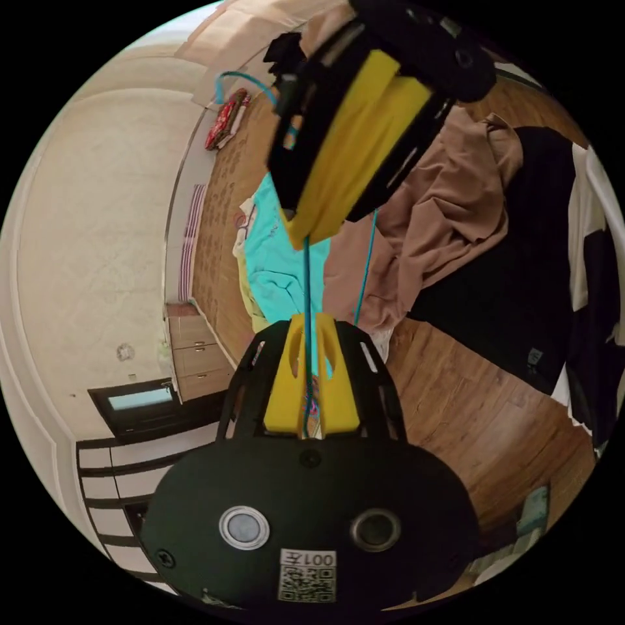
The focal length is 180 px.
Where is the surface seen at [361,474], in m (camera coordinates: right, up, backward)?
(0.013, -0.046, -0.041)

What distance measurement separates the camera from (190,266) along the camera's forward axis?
5.769ft

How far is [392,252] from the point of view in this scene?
1.045 ft

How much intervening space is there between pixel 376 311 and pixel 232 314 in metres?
0.915

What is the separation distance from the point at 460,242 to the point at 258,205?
2.473 feet

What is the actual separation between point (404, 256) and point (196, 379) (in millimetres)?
2548

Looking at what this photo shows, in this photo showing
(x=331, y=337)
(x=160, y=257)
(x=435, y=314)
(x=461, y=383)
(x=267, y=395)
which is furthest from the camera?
(x=160, y=257)

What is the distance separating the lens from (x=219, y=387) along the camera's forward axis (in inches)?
90.42

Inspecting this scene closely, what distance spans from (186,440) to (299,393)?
12.460 ft

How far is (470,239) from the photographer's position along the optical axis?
217mm

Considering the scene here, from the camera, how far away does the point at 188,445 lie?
2.187 meters

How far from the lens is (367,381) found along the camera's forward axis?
7.7 centimetres

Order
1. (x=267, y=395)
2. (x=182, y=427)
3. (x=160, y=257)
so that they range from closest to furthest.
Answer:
(x=267, y=395) < (x=160, y=257) < (x=182, y=427)

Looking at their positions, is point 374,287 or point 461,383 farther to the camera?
point 461,383

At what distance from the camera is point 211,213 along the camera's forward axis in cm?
133.9

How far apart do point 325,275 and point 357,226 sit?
12.7 cm

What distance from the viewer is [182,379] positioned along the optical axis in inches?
71.30

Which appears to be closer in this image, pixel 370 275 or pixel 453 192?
pixel 453 192

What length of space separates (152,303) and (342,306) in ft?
7.642

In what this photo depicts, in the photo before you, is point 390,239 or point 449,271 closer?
point 449,271

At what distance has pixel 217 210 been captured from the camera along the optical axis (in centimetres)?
120.6

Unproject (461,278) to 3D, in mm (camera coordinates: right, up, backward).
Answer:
(221, 59, -224)

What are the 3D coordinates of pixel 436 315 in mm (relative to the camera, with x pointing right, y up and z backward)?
(210, 4, -281)
